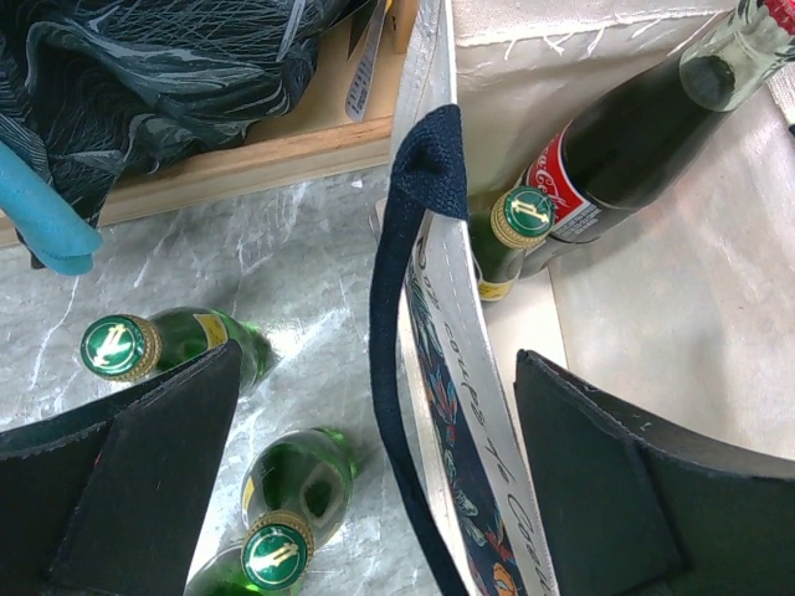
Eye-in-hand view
Compared with the jaws, the green cap @ (280, 545) is off to the left.
Measured left/right from the fingertips, the bottle @ (611, 162) sits 0.105 m right.
Straight-line range from the fingertips to the Perrier @ (122, 347): 0.114 m.
